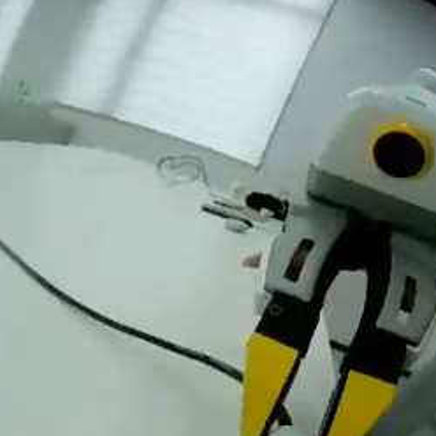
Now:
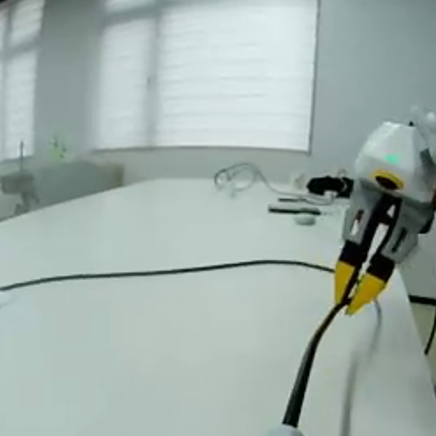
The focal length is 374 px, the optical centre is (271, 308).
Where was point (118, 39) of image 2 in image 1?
[121, 0]
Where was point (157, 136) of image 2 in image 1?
[119, 108]
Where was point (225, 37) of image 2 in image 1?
[220, 33]
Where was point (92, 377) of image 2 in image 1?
out of view
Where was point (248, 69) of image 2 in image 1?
[229, 70]
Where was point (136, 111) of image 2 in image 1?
[109, 77]
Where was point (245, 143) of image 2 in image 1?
[199, 141]
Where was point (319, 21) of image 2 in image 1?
[314, 47]
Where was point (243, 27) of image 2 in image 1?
[241, 29]
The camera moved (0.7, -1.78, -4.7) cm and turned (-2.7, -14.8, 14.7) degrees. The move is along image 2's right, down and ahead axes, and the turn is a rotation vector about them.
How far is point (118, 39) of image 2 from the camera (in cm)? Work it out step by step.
Same point in image 1: (121, 0)
Lens distortion: too large to triangulate
Depth: about 211.4 cm
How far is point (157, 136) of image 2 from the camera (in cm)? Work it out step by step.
Same point in image 1: (119, 108)
Lens distortion: too large to triangulate
Depth: about 239.5 cm
